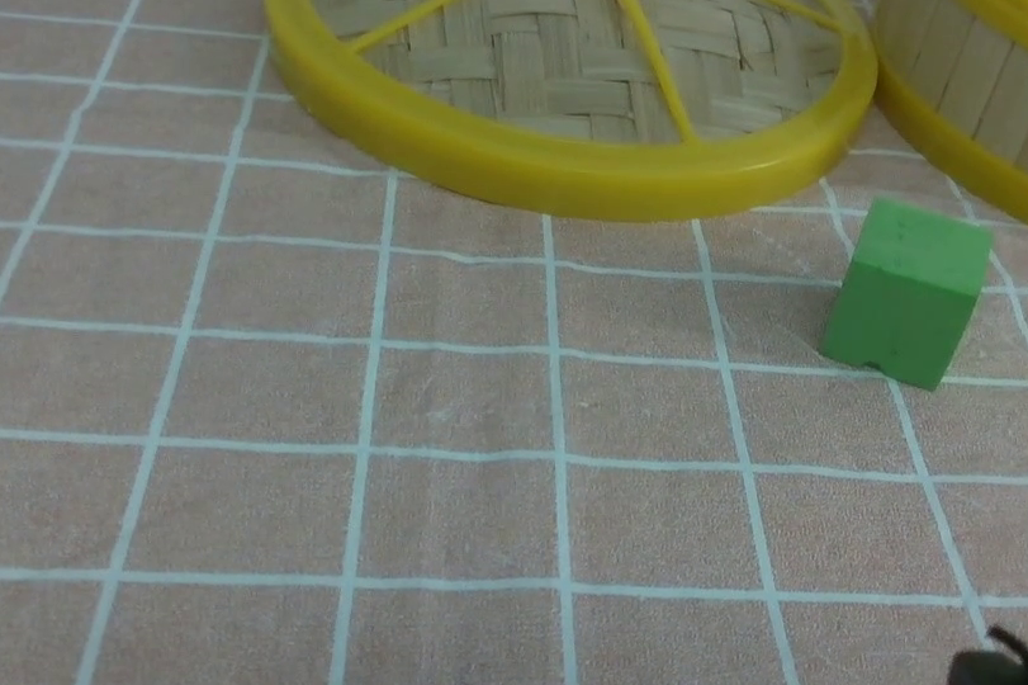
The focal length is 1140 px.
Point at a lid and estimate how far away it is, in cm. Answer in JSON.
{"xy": [578, 165], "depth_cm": 33.6}
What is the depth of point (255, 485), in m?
0.257
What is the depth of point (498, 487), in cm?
26.7
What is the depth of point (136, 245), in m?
0.308
